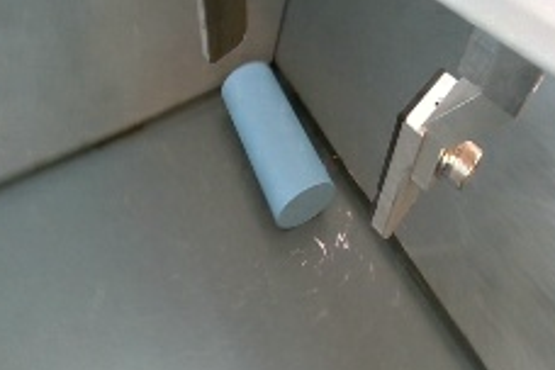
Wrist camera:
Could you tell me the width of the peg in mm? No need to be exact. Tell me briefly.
About 41 millimeters.
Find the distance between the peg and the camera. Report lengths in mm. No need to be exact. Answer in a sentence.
I'd estimate 256 millimeters.
